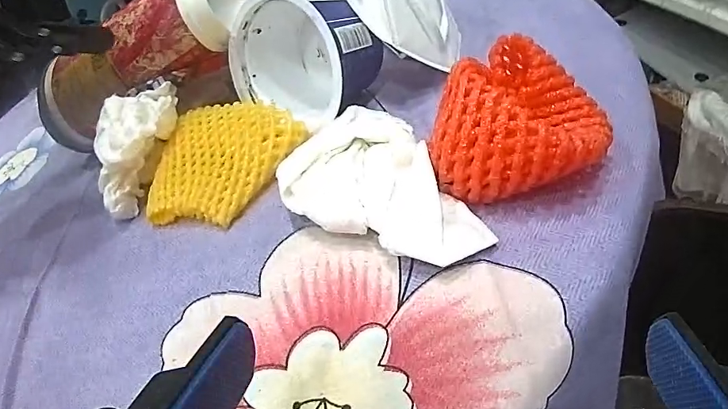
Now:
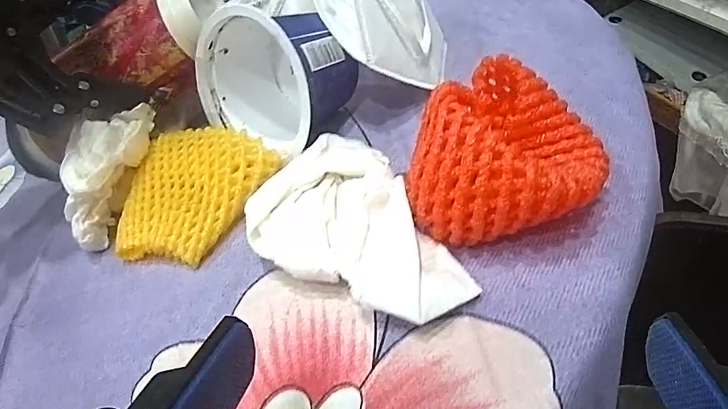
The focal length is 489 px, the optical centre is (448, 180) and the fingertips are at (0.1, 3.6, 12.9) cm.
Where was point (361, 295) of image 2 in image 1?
[388, 242]
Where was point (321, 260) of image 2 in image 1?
[351, 212]
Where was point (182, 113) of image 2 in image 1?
[202, 93]
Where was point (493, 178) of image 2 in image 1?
[509, 136]
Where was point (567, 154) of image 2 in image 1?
[574, 122]
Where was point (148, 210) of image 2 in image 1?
[179, 176]
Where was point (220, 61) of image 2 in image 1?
[252, 41]
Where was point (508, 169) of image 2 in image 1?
[523, 128]
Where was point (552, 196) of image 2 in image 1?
[561, 153]
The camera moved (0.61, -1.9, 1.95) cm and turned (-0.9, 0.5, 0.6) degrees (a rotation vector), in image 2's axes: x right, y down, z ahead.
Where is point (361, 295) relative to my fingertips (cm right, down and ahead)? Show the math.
Match in image 1: (388, 242)
Lens distortion: small
Without the rotation = (388, 242) rotated by (0.9, -0.5, -0.6) degrees = (384, 235)
Disparity in y = 235 − 295 = -60 px
Pixels from centre = 235 − 180 = 55 px
Depth = (focal length × move down − pixels from centre × move ahead) / disparity = (489 × (-1.9) − 55 × 1.95) / (-60) = (-929.1 − 107.25) / (-60) = -1036.35 / (-60) = 17.3 cm
Right of the camera ≈ -3.2 cm
Down from the camera ≈ 4.2 cm
Offset = (right, down, depth) − fingertips = (-3.2, 4.2, 17.3) − (0.1, 3.6, 12.9) = (-3.3, 0.6, 4.4) cm
Between the fingers? no
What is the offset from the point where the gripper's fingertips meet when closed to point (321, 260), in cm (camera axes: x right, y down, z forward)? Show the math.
Match in image 1: (351, 212)
Lens distortion: small
Without the rotation = (351, 212) rotated by (0.9, -0.5, -0.6) degrees = (347, 205)
Disparity in y = 205 − 260 = -55 px
Pixels from centre = 205 − 180 = 25 px
Depth = (focal length × move down − pixels from centre × move ahead) / disparity = (489 × (-1.9) − 25 × 1.95) / (-55) = (-929.1 − 48.75) / (-55) = -977.85 / (-55) = 17.8 cm
Right of the camera ≈ -4.8 cm
Down from the camera ≈ 3.0 cm
Offset = (right, down, depth) − fingertips = (-4.8, 3.0, 17.8) − (0.1, 3.6, 12.9) = (-4.9, -0.6, 4.9) cm
Between the fingers? no
